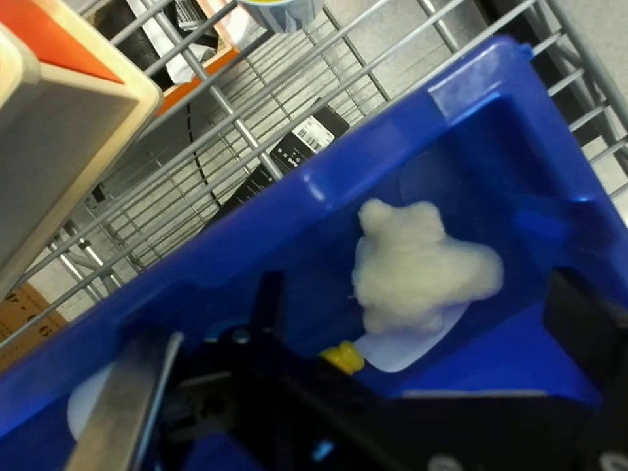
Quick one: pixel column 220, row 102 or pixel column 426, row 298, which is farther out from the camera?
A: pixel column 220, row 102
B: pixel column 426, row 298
A
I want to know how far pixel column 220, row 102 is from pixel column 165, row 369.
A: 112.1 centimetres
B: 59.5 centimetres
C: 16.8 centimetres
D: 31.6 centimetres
C
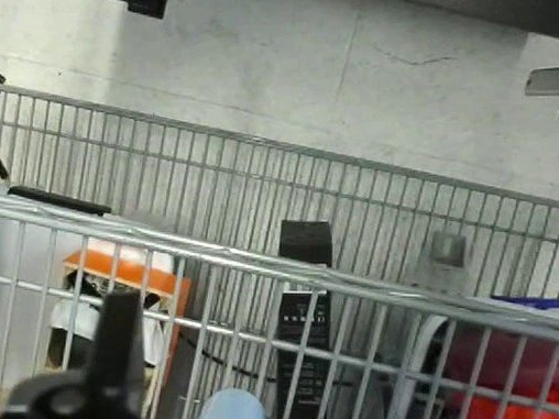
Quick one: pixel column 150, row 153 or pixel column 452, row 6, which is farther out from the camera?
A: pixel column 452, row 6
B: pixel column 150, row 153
B
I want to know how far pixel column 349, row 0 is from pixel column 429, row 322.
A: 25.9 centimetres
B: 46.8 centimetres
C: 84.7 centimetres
B
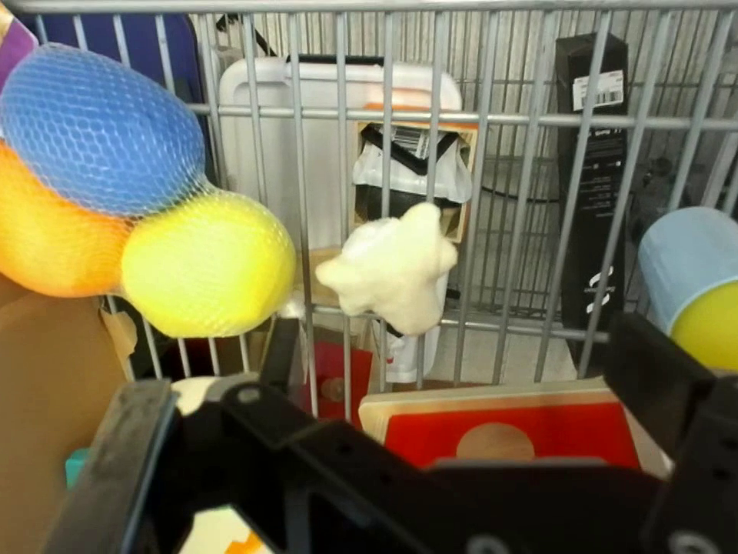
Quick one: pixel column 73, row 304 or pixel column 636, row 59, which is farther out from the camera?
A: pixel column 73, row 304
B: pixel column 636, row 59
B
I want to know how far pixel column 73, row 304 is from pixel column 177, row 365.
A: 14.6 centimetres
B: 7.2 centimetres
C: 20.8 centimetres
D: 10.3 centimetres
B
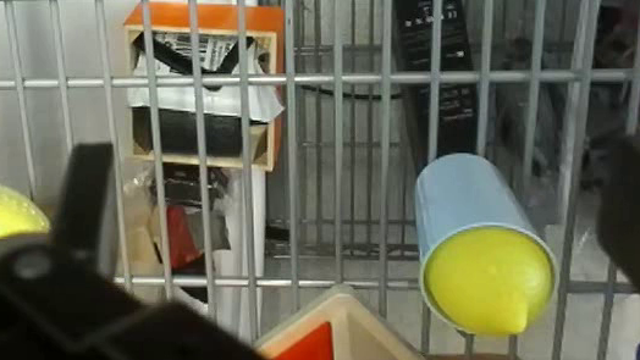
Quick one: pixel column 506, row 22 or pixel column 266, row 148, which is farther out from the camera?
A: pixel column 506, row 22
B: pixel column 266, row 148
A
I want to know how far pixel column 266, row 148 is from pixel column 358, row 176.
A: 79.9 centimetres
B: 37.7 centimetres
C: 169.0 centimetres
B
